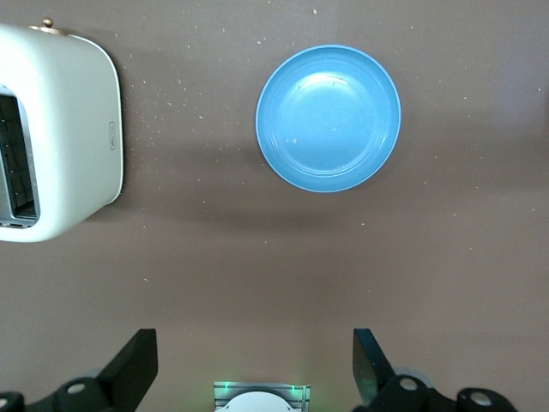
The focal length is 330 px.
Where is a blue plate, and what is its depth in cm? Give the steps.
Position in the image: (328, 113)
Endpoints: (328, 45), (328, 191)
Apparent size = 191 - 45 = 146 px
Real size ~ 19.7 cm
Distance from the camera = focal length * real size / apparent size = 330 * 19.7 / 146 = 44.5 cm
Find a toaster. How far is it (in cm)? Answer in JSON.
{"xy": [62, 159], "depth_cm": 34.4}
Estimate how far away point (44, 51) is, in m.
0.317
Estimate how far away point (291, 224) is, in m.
0.538
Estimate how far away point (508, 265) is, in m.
0.568
